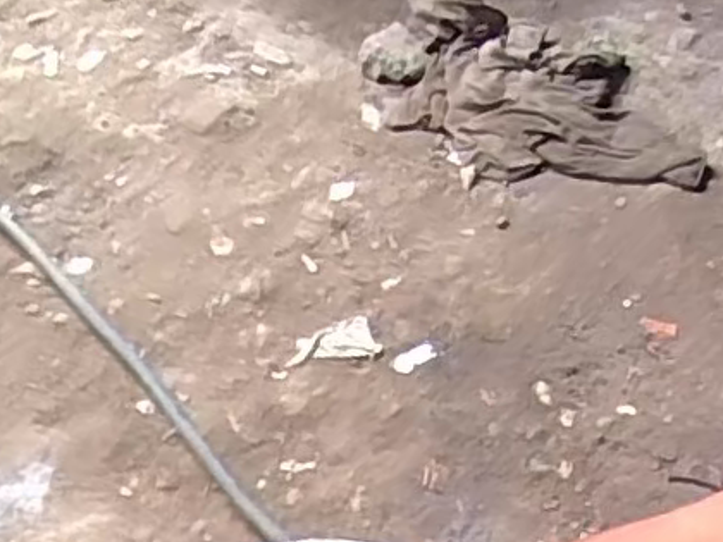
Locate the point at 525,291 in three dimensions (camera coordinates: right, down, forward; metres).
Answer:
(0.165, 0.020, 1.054)

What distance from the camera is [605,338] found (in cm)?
101.2

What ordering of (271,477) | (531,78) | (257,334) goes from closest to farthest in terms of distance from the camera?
(271,477) < (257,334) < (531,78)

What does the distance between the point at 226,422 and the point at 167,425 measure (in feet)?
0.168

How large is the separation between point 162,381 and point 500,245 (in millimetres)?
358

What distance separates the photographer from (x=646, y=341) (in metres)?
1.003

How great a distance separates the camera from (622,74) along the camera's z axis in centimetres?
120.2

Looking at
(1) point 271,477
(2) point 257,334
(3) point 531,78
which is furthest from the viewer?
(3) point 531,78

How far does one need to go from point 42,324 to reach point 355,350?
1.015ft

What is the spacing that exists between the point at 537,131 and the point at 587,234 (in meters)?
0.140

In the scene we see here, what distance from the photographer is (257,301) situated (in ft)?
3.485

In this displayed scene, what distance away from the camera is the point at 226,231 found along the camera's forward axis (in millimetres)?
1131

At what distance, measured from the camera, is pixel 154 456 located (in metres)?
0.958

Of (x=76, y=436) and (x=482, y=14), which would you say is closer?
(x=76, y=436)

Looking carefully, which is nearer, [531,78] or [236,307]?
[236,307]

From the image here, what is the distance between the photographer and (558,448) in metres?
0.940

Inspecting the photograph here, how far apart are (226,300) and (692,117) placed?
21.94 inches

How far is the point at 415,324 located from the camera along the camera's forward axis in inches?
40.38

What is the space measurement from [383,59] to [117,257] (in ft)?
1.239

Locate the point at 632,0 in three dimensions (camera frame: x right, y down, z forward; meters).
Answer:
(0.341, -0.341, 1.317)

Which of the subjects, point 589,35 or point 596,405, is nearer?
point 596,405

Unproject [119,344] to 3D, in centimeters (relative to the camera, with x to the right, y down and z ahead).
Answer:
(-22.5, 7.1, 104.2)

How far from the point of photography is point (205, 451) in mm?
951
